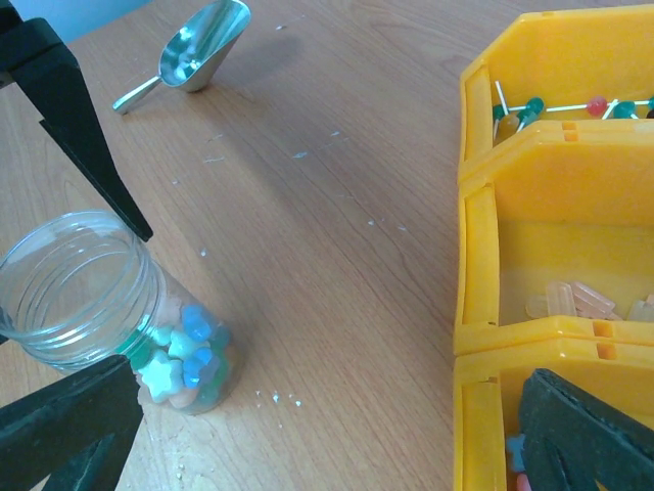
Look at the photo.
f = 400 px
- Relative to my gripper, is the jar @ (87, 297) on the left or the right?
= left
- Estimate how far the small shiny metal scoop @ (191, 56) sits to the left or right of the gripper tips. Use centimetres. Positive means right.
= -15.7
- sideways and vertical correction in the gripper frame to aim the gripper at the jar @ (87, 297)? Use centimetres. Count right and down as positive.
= (-10.5, +2.2)
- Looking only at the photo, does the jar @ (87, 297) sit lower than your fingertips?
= no
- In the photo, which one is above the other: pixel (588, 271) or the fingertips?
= pixel (588, 271)
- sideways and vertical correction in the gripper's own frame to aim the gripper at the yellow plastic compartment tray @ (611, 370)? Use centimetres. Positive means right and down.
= (+11.7, +4.8)
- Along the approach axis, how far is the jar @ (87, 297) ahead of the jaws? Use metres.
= 0.070
